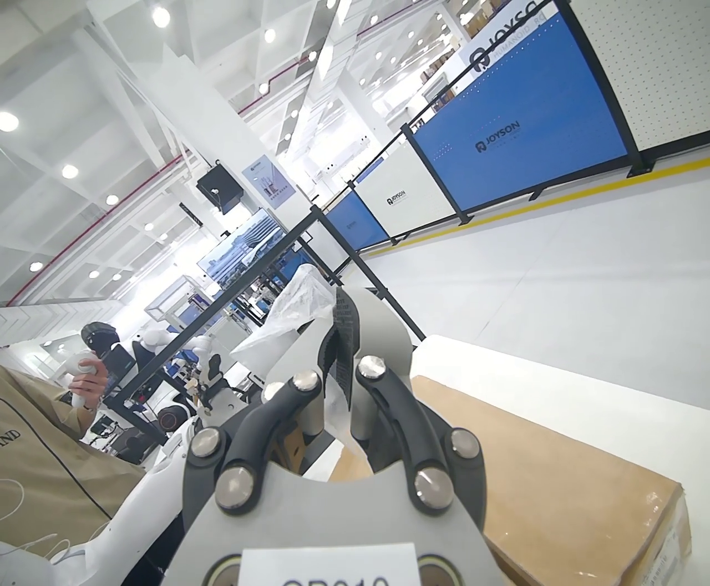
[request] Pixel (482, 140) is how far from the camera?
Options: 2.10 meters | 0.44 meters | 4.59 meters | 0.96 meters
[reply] 2.10 meters
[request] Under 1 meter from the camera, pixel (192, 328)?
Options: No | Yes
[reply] Yes
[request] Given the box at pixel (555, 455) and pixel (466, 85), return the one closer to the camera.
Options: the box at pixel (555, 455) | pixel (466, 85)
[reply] the box at pixel (555, 455)
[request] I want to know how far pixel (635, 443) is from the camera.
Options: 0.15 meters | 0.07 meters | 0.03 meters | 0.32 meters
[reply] 0.32 meters
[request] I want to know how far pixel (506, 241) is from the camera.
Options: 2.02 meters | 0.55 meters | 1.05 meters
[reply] 2.02 meters
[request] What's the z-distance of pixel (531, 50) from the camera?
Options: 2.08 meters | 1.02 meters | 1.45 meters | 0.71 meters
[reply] 1.45 meters
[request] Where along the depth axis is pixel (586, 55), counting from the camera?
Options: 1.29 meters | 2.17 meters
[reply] 1.29 meters
